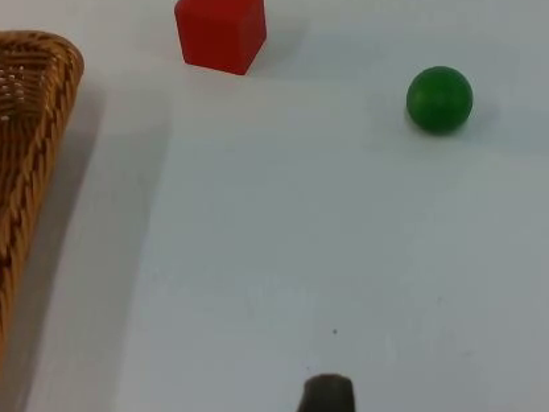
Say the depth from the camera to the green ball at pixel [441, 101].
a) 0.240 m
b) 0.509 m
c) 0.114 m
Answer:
b
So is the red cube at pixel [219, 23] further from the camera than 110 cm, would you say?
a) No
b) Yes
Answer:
a
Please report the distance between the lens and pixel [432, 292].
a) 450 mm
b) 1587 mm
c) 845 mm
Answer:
a
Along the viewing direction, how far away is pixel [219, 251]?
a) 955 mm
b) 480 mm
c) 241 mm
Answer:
b
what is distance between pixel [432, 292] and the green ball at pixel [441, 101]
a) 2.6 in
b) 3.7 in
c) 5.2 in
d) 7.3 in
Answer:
c
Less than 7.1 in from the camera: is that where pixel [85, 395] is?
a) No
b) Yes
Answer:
a
